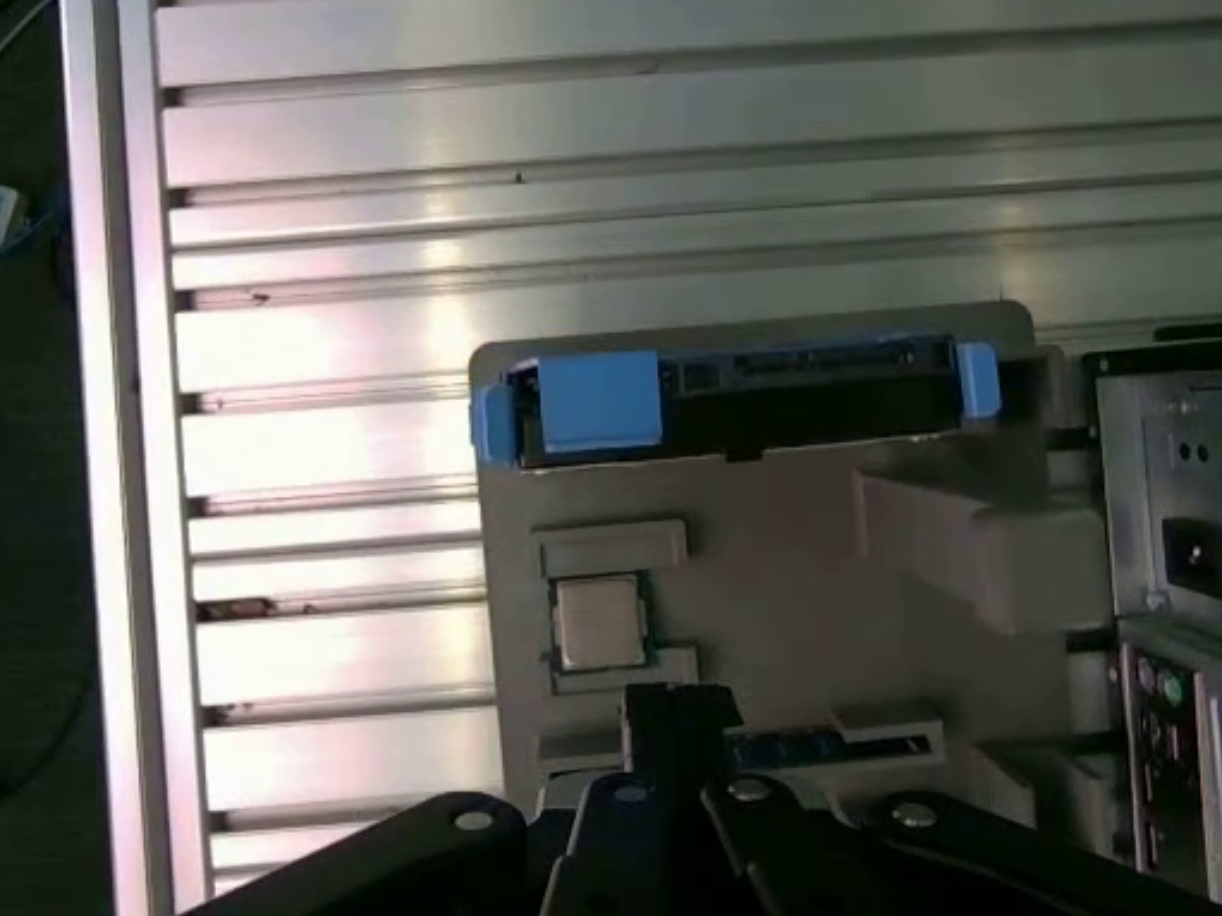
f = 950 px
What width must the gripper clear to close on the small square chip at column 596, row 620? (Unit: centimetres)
3.3
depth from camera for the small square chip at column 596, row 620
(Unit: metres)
0.347
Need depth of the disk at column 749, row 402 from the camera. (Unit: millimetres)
213
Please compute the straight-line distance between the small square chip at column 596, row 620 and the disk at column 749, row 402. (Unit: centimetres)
16.3
